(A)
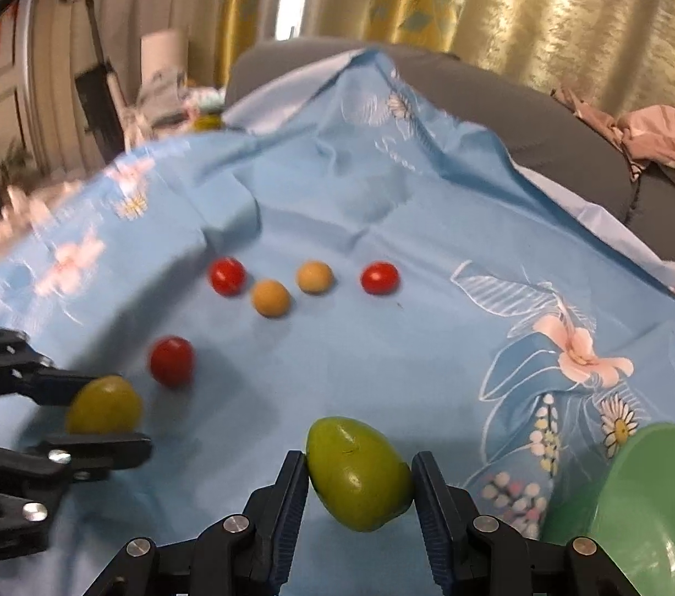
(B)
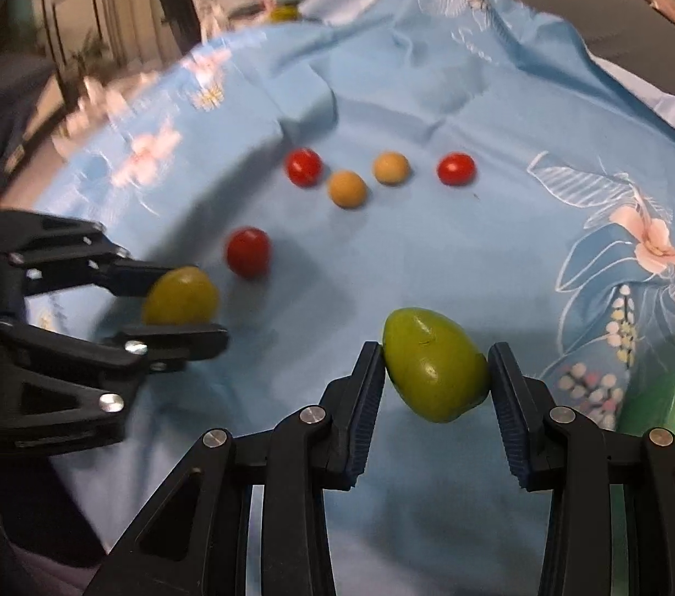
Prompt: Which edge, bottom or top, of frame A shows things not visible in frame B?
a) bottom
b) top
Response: b

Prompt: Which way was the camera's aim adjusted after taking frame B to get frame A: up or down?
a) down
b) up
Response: b

